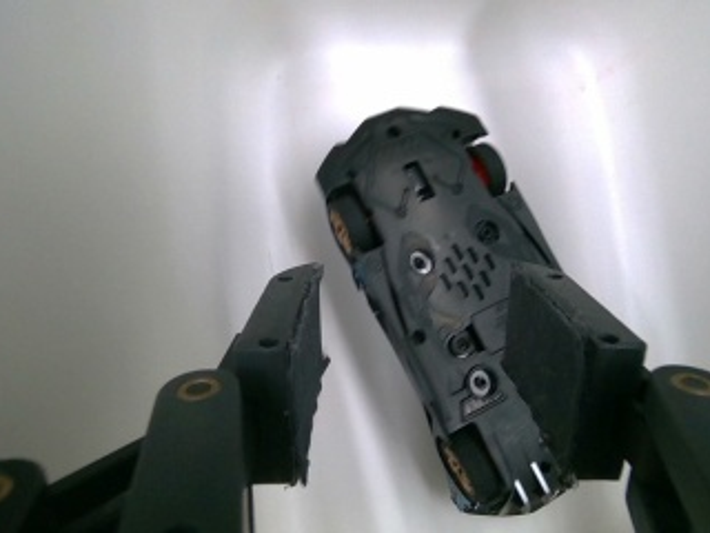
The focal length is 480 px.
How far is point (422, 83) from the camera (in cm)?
21.5
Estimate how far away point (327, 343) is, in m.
0.201
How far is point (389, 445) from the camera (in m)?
0.199
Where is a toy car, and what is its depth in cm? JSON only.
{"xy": [435, 227], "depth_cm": 17.4}
